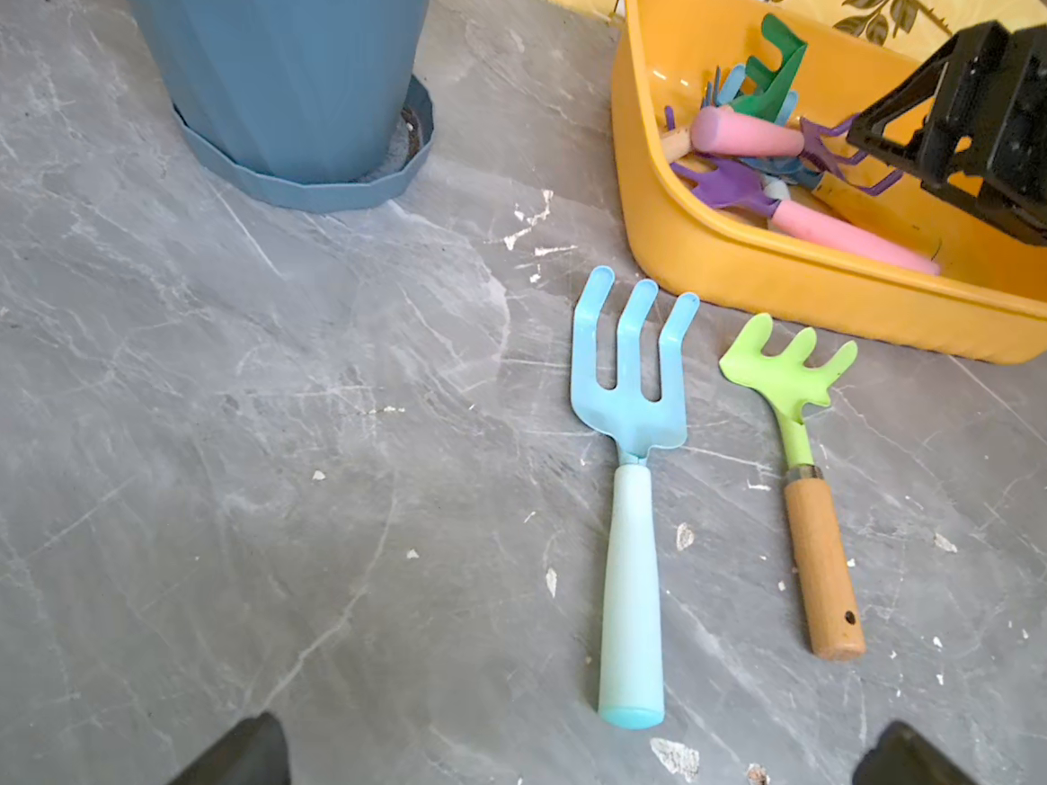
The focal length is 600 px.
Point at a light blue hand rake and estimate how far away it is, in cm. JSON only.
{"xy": [643, 423], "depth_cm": 31.1}
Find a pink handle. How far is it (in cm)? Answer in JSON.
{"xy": [722, 130], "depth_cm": 39.3}
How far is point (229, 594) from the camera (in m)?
0.221
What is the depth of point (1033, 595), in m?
0.344
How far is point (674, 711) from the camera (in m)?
0.251
